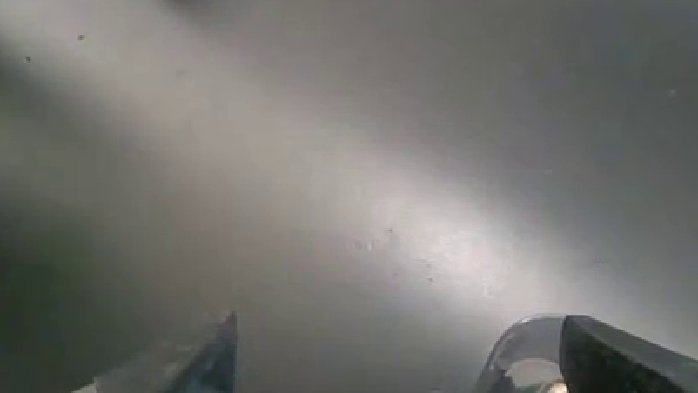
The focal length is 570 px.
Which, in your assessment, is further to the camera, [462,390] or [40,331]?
[40,331]

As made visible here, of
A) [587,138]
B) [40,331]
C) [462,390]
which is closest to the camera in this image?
[462,390]

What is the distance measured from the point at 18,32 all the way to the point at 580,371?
1.546ft

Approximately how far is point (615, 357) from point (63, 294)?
0.345 metres

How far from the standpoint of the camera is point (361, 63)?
357 millimetres

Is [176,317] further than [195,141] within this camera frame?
No

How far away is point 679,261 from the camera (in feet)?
0.908

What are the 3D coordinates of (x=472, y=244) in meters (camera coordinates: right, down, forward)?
(0.067, 0.026, 0.303)

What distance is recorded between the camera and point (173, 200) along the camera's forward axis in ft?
1.160

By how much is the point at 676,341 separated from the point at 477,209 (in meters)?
0.116

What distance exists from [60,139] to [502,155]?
11.54 inches

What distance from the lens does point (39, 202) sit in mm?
376

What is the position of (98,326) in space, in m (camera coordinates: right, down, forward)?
(-0.152, 0.079, 0.335)

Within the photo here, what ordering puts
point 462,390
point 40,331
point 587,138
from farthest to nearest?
point 40,331 → point 587,138 → point 462,390

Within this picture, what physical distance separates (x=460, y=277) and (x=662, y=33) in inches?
7.00

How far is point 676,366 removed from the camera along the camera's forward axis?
79 mm

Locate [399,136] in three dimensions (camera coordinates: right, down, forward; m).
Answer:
(0.030, -0.034, 0.334)

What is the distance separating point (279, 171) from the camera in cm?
34.4

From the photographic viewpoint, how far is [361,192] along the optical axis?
328 mm

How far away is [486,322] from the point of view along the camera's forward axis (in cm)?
28.7

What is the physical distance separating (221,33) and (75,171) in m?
0.134

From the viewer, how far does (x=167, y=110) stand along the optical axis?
0.378 meters

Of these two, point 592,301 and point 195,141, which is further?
point 195,141
